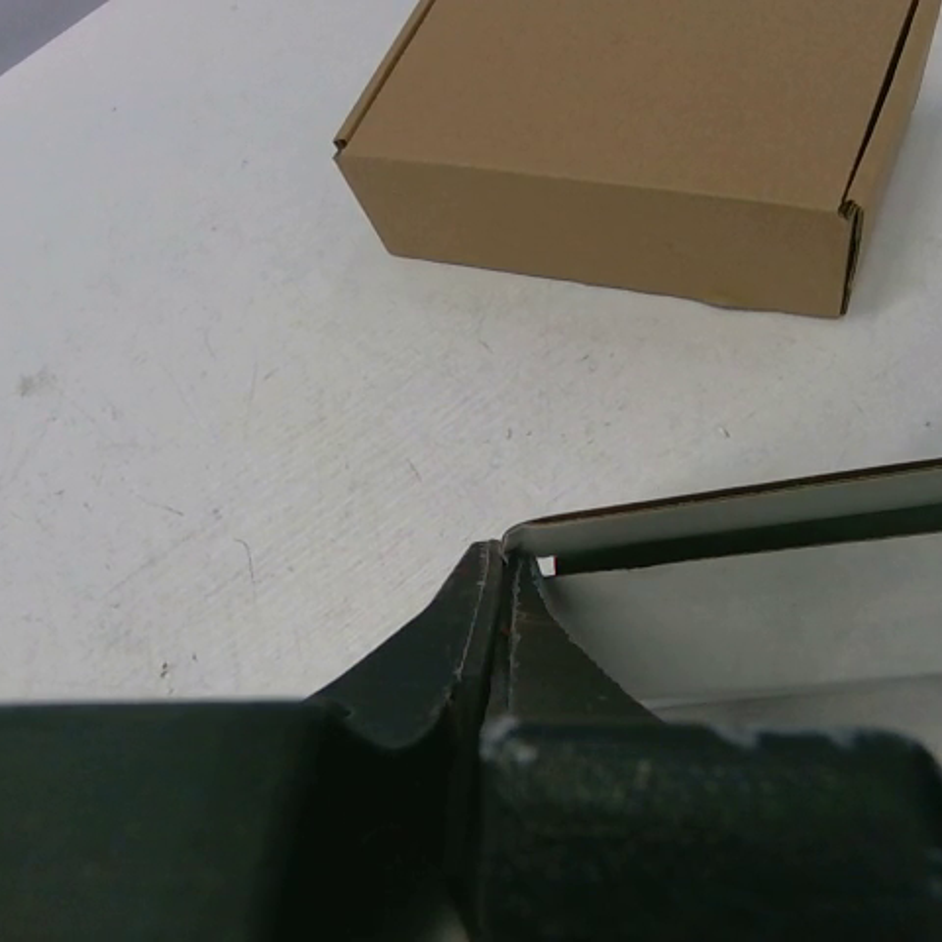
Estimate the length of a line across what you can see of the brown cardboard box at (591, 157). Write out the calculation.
Physical span ≈ 18.0 cm
Edges: (338, 157), (893, 157)
Span in pixels = 893 − 338 = 555 px
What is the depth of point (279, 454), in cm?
29.0
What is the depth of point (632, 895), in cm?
2.9
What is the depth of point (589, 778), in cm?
3.1
